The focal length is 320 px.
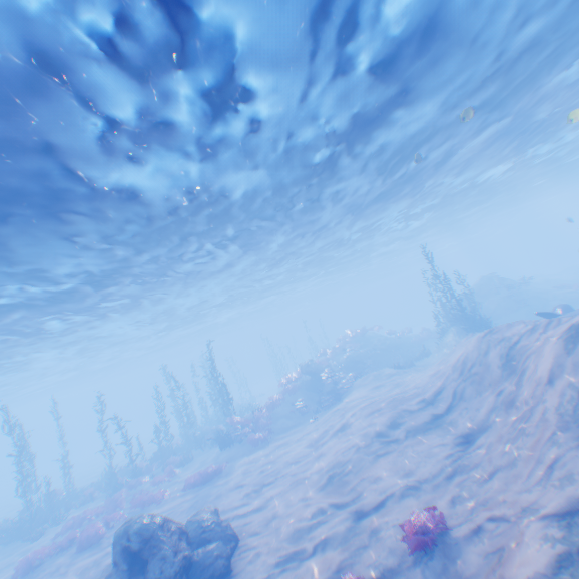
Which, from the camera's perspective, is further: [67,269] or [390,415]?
[67,269]

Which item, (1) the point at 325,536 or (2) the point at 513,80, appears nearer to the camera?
(1) the point at 325,536

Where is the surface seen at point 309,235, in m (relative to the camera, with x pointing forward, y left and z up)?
(25.08, -1.49, 4.25)

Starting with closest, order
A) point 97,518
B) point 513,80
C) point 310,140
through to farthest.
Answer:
point 310,140
point 513,80
point 97,518

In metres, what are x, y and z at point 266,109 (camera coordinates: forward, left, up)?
(10.14, 0.74, 5.83)

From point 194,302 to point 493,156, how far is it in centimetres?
2805

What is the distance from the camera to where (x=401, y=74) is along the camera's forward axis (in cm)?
1100

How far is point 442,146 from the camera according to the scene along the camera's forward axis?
18.2 m

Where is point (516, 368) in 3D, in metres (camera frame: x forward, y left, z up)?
(10.92, -7.46, -2.57)

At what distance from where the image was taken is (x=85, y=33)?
616 centimetres

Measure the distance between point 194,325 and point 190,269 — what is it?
2520 cm

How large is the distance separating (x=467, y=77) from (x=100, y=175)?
14262 mm

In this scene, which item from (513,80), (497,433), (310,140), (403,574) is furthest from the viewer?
(513,80)

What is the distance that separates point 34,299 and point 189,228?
9.69 meters

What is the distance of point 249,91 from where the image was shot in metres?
9.18

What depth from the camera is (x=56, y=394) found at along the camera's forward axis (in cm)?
6417

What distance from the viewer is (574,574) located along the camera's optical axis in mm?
4823

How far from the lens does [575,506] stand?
228 inches

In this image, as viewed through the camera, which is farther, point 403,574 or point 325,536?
point 325,536

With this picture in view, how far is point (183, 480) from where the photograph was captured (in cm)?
1913

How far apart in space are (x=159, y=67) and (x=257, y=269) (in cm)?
2212

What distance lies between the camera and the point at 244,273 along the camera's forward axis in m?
28.9

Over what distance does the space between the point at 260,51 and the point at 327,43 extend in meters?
1.95
